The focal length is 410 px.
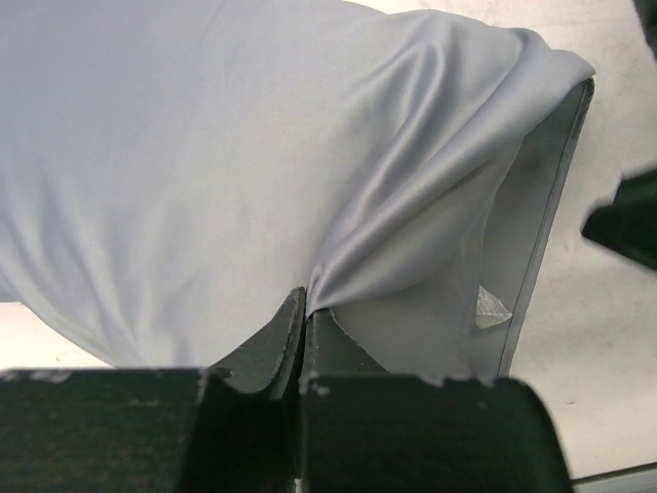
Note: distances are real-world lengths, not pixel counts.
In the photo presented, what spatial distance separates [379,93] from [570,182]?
229 mm

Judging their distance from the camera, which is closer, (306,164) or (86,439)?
(86,439)

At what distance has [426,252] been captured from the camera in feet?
0.55

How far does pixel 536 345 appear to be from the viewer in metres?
0.35

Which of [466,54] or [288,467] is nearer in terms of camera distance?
[288,467]

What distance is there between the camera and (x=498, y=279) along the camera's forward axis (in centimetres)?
36.2

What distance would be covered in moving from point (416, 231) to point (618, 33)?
355 mm

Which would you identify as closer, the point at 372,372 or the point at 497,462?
the point at 497,462

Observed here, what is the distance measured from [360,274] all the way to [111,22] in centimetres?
31.1

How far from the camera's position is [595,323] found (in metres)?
0.34

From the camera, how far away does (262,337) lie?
97 millimetres

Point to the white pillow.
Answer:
(411, 349)

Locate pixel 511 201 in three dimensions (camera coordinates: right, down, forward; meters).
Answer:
(0.169, -0.045, 0.366)

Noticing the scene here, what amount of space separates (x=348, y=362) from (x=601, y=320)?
344 mm

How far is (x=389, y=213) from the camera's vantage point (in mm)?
163

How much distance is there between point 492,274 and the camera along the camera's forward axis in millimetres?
363

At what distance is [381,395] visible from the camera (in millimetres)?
33

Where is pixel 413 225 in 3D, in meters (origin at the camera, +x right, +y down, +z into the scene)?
(0.036, -0.011, 0.168)
